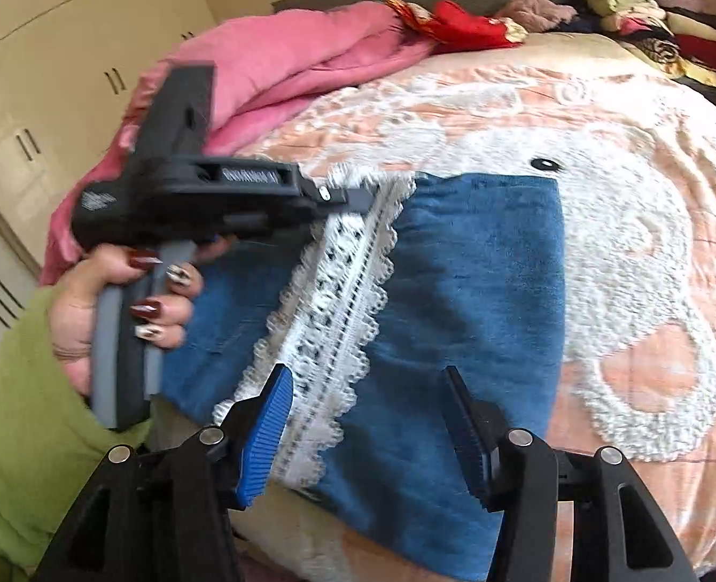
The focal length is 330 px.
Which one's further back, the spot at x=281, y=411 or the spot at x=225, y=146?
The spot at x=225, y=146 is the more distant one.
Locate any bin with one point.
No bin in view, so I can't say.
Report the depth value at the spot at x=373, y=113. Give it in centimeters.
Estimated at 47.7 centimetres.
